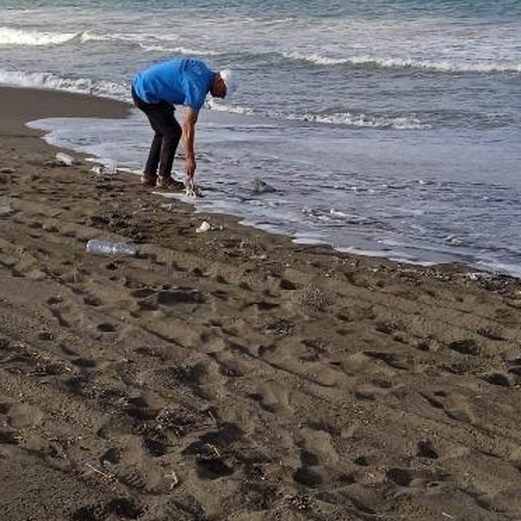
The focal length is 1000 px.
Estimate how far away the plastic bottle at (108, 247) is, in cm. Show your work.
Edge pixels: (85, 245), (138, 250)
Real size ~ 34.9 cm
Apparent size = sqrt((138 - 85)**2 + (250 - 245)**2) = 53 px
Distance = focal length * real size / apparent size = 1000 * 34.9 / 53 = 658.5 cm
